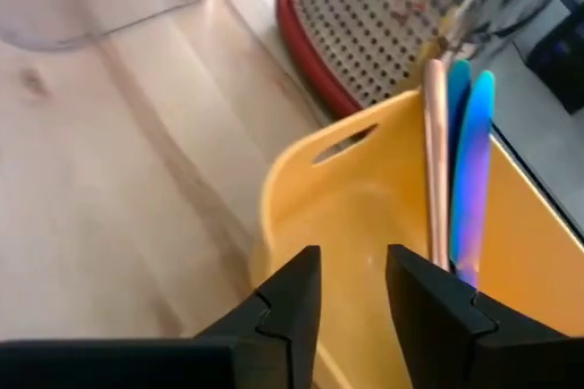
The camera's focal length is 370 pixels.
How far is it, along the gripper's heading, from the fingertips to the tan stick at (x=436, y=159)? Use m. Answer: Still 0.086 m.
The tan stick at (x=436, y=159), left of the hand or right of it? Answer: From what I can see, right.
